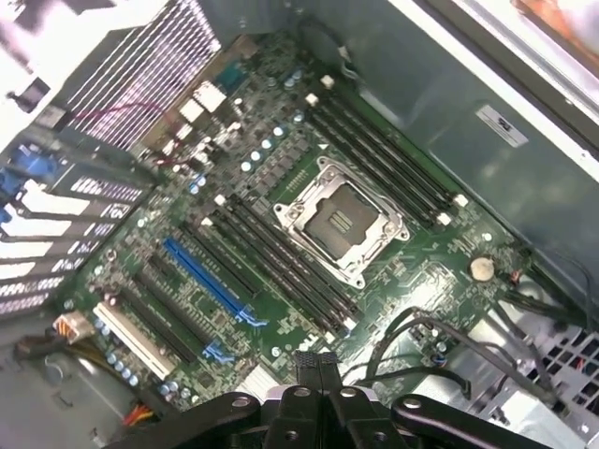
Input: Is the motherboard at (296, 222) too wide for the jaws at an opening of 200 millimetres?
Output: Yes
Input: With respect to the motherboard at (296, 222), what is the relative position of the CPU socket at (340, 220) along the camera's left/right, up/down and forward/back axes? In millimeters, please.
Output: 38 millimetres to the right, 2 millimetres up, 5 millimetres forward
